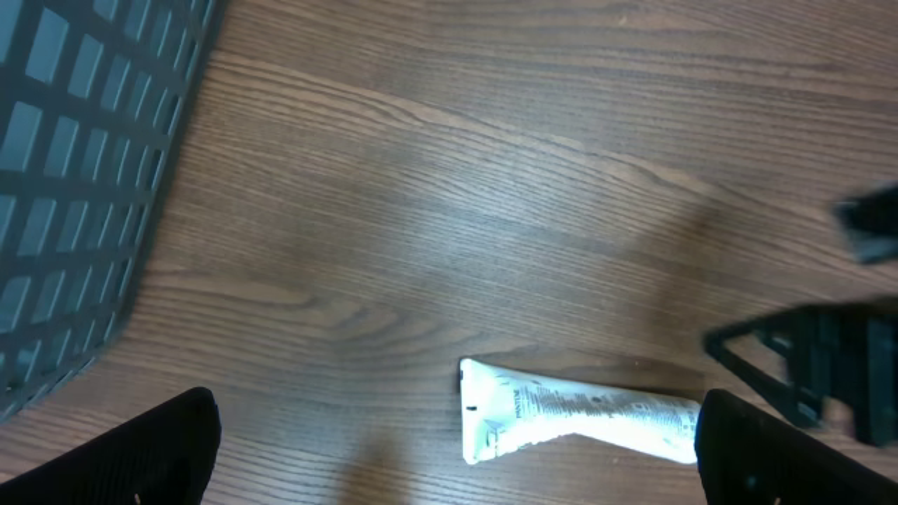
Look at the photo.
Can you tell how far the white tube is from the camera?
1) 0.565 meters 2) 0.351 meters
2

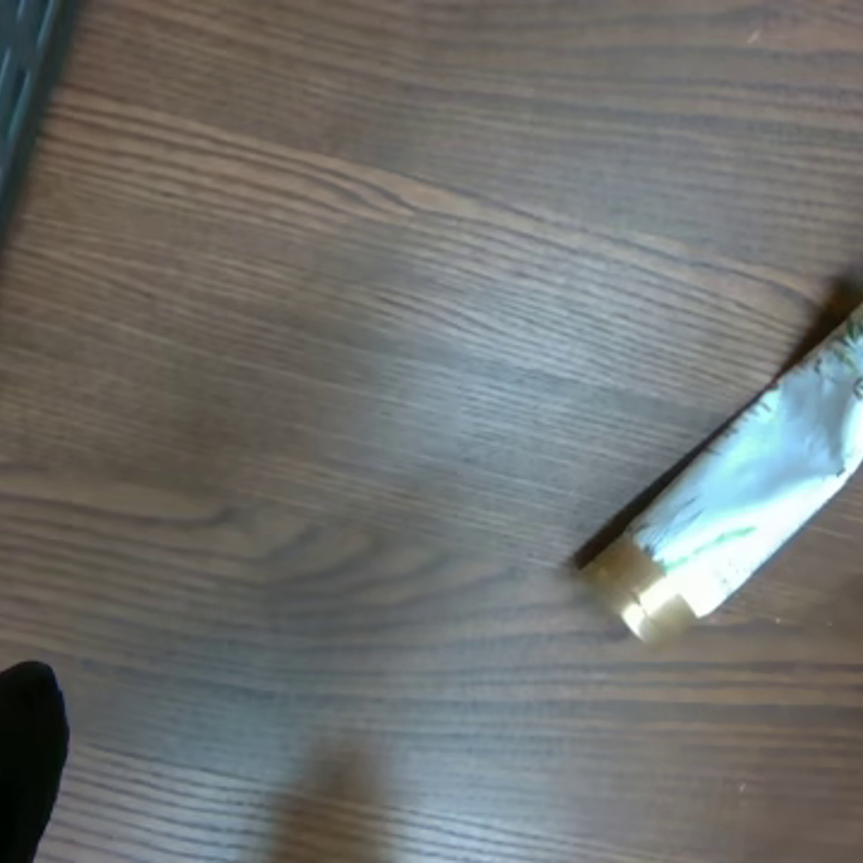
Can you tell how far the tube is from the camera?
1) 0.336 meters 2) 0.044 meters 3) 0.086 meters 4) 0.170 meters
1

